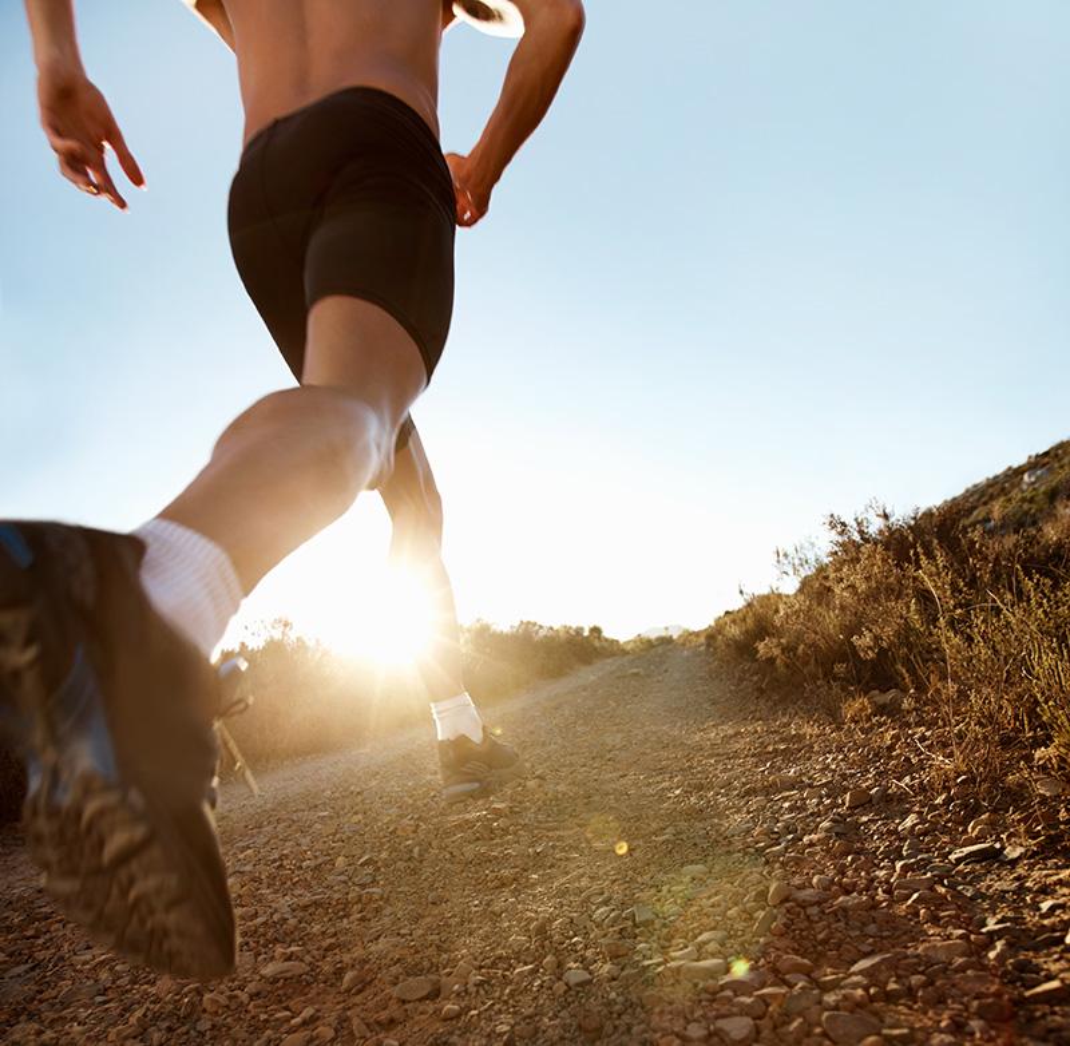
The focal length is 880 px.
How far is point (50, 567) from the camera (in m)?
0.628
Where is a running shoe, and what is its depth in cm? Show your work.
Position in the image: (476, 767)
Opposite edges: (442, 773), (519, 757)
Apparent size = sqrt((519 - 442)**2 + (773 - 757)**2) = 79 px
Actual size ~ 15.7 cm
Distance = focal length * actual size / apparent size = 880 * 15.7 / 79 = 174.9 cm
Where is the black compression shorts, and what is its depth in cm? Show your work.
Position in the image: (345, 218)
Opposite edges: (313, 103), (401, 443)
Apparent size = sqrt((401 - 313)**2 + (443 - 103)**2) = 351 px
Actual size ~ 40.7 cm
Distance = focal length * actual size / apparent size = 880 * 40.7 / 351 = 102.0 cm
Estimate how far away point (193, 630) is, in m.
0.695
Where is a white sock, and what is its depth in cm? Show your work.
Position in the image: (189, 582)
Opposite edges: (154, 519), (221, 638)
Apparent size = sqrt((221 - 154)**2 + (638 - 519)**2) = 137 px
Actual size ~ 10.8 cm
Distance = focal length * actual size / apparent size = 880 * 10.8 / 137 = 69.4 cm
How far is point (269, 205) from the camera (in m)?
1.079
